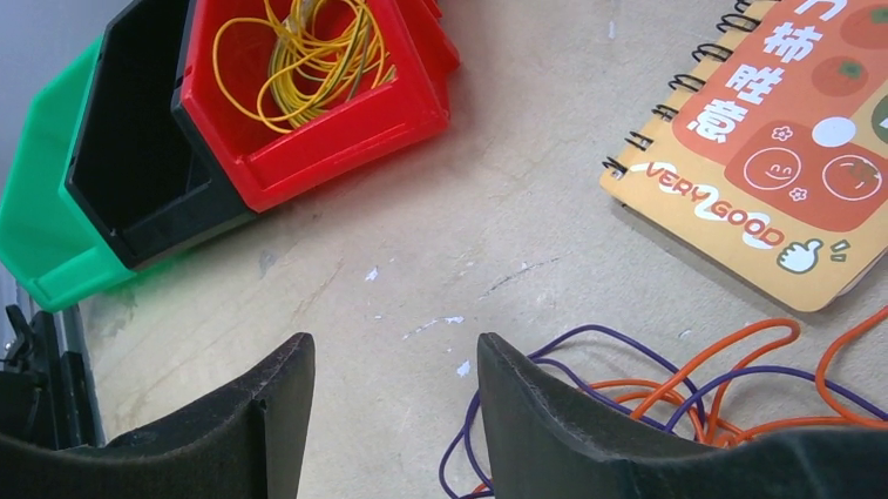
Query: Would a sideways shift to the camera's right take the gripper away from or toward the spiral notebook?
Result: toward
Query: Sorting detections by x ascending, would the black bin @ <150, 188> come after or before an object sitting exactly at the image centre?
Result: before
Query: For the spiral notebook to stay on its side of the gripper but get farther away, must it move left or right in the camera's view?
Result: right
